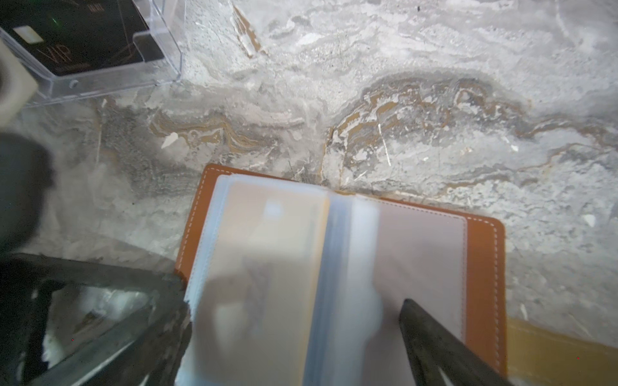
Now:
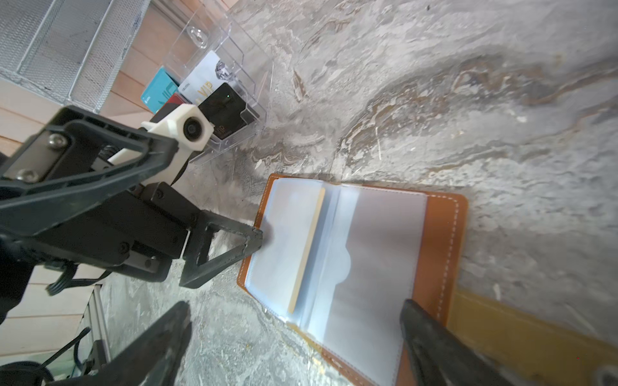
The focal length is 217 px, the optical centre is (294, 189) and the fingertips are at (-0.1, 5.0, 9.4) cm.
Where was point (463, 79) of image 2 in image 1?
[462, 96]
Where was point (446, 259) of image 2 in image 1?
[494, 289]
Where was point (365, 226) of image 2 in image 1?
[399, 256]
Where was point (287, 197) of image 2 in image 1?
[257, 209]
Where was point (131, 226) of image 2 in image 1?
out of view
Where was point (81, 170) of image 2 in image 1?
out of view
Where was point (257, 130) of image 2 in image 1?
[159, 79]
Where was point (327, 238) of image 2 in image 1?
[340, 275]
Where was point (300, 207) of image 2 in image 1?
[289, 227]
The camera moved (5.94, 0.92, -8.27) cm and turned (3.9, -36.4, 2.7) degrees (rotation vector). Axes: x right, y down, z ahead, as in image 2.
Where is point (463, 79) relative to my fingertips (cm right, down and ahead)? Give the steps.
Same point in image 1: (462, 96)
Lens distortion: small
Without the rotation = (462, 96) rotated by (-3.9, 36.4, -2.7) degrees = (986, -57)
Disparity in x = 986 - 463 = 523 px
Pixels from centre = 986 - 294 = 692 px
Depth = (focal length * move right - pixels from centre * move ahead) / disparity = (217 * 5.94 - 692 * (-8.27)) / 523 = (1288.98 - (-5722.84)) / 523 = 7011.82 / 523 = 13.4 cm
Right of the camera: about 10.5 cm
Down from the camera: about -6.4 cm
From the fingertips = (right, down, depth) - fingertips = (10.5, -6.4, 13.4) - (-0.1, 5.0, 9.4) = (10.6, -11.4, 4.0) cm
Would closing now pinch that exact spot? no
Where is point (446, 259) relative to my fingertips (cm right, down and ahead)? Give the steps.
Same point in image 1: (494, 289)
Lens distortion: small
Without the rotation = (494, 289) rotated by (-3.9, 36.4, -2.7) degrees = (1610, 628)
Disparity in x = 1610 - 446 = 1164 px
Pixels from centre = 1610 - 294 = 1316 px
Depth = (focal length * move right - pixels from centre * move ahead) / disparity = (217 * 5.94 - 1316 * (-8.27)) / 1164 = (1288.98 - (-10883.32)) / 1164 = 12172.3 / 1164 = 10.5 cm
Right of the camera: about 7.4 cm
Down from the camera: about 3.2 cm
From the fingertips = (right, down, depth) - fingertips = (7.4, 3.2, 10.5) - (-0.1, 5.0, 9.4) = (7.5, -1.8, 1.1) cm
Would closing now pinch that exact spot? no
